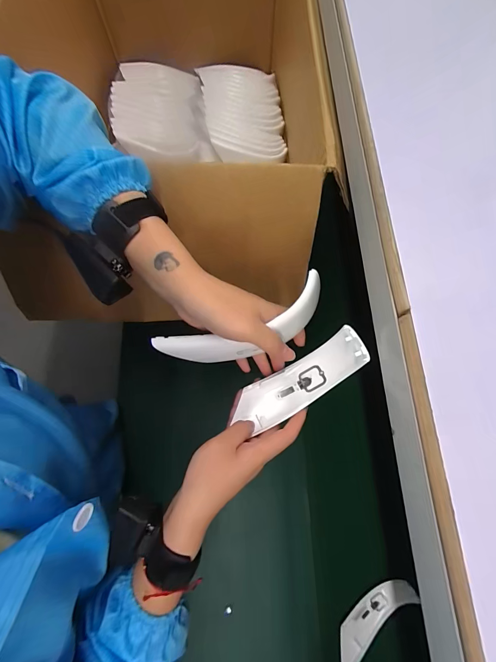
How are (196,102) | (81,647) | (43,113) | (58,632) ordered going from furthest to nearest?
1. (196,102)
2. (81,647)
3. (43,113)
4. (58,632)

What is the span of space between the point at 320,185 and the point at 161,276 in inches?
7.74

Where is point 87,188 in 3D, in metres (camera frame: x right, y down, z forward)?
(-0.134, -0.119, 0.259)

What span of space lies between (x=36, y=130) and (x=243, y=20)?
0.939 metres

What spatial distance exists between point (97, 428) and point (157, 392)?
7.16 inches

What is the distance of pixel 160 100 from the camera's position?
76.6 cm

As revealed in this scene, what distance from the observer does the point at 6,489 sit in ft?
0.731

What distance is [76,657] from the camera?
0.897 ft

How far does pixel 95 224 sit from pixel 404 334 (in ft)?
0.912

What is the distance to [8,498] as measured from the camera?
0.222 metres

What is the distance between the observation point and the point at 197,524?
28.4 cm

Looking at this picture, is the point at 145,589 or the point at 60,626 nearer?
the point at 60,626

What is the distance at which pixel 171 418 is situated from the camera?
66.2cm

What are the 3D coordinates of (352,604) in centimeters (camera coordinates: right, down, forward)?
(19.3, 50.5, 57.3)

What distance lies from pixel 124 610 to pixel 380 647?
1.689 ft

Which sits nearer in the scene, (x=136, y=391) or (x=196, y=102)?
(x=136, y=391)

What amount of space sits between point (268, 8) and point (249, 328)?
1.018 m

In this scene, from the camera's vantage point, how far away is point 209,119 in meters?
0.734

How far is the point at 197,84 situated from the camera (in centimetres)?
79.3

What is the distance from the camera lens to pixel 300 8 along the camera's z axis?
2.662 feet

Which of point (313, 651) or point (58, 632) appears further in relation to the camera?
point (313, 651)

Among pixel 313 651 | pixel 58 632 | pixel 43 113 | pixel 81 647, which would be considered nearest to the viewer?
pixel 58 632

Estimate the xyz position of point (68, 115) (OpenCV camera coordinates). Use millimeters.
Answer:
(-151, -182, 261)
